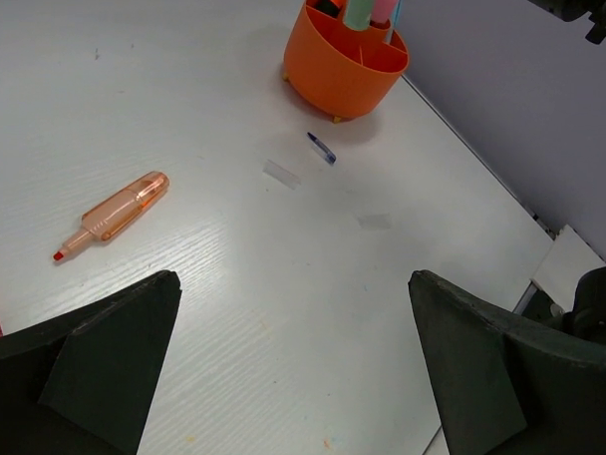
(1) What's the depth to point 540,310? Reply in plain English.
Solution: It's roughly 49.5 centimetres from the lens.
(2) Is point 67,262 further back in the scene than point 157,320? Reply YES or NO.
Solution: YES
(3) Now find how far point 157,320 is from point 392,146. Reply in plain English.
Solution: Roughly 48.2 centimetres.
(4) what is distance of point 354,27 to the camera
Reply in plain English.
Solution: Maybe 42.6 centimetres.
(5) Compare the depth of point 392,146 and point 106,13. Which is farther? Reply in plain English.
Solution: My answer is point 392,146.
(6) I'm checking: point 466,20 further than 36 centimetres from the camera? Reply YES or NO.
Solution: YES
